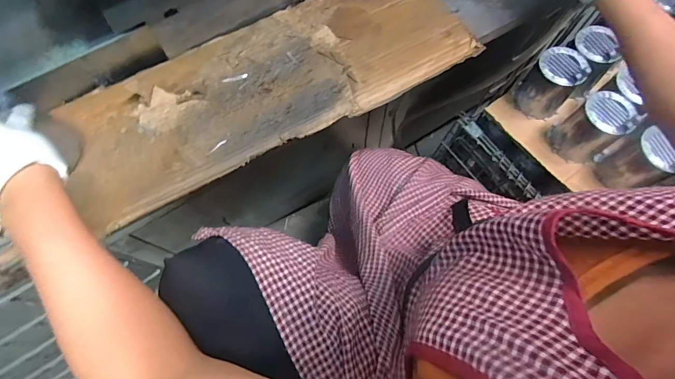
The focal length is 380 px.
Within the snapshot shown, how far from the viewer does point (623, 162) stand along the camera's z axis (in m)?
0.657

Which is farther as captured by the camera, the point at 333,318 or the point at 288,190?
the point at 288,190

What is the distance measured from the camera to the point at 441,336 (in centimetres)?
26.1

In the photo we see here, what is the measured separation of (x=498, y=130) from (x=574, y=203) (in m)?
0.538

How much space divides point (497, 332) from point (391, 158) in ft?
1.570

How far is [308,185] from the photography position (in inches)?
42.78

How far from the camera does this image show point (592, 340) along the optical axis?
20.4 cm

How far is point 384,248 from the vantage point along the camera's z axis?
54.6cm

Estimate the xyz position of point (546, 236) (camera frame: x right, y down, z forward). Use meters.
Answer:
(0.133, 0.030, 0.241)

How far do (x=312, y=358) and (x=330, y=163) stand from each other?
70.3cm

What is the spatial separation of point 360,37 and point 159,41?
0.278 m

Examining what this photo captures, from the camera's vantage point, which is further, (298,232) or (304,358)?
(298,232)

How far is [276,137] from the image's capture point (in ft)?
1.592

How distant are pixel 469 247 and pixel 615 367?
0.151 metres

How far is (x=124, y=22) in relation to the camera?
467 millimetres

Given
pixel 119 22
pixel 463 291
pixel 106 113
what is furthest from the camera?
pixel 106 113

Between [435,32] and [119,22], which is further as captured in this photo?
[435,32]

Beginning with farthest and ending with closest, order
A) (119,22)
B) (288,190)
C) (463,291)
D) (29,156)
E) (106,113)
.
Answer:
(288,190), (106,113), (119,22), (29,156), (463,291)

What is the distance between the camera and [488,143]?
2.704 feet

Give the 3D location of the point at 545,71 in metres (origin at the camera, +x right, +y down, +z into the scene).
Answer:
(0.373, -0.212, 0.680)

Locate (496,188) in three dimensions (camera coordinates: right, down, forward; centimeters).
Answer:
(35.5, -0.2, 84.7)

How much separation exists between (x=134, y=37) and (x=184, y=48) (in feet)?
0.213

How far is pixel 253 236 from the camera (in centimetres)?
44.0
